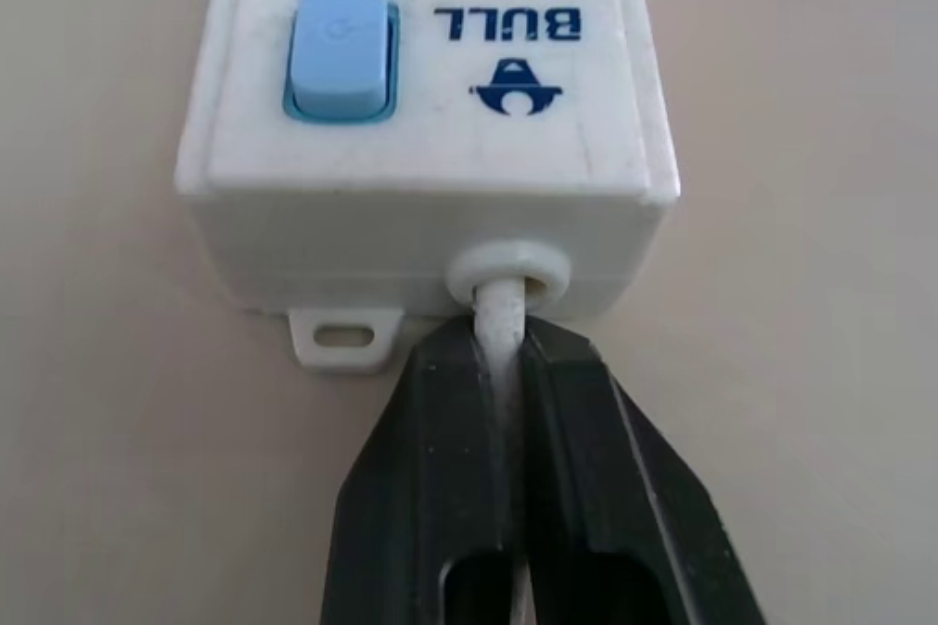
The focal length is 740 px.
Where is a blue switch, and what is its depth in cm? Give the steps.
Location: (340, 58)
Edges: (291, 52), (391, 56)
Span in pixels = √((391 − 291)² + (56 − 52)²) = 100 px
Actual span ≈ 1.2 cm
Depth = focal length × actual span / span in pixels = 740 × 1.2 / 100 = 8.9 cm
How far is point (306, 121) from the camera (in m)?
0.085
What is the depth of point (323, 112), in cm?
8.5
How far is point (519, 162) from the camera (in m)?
0.083
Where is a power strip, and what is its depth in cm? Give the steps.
Location: (427, 119)
Edges: (191, 105), (662, 105)
Span in pixels = 662 − 191 = 471 px
Actual span ≈ 5.7 cm
Depth = focal length × actual span / span in pixels = 740 × 5.7 / 471 = 9.0 cm
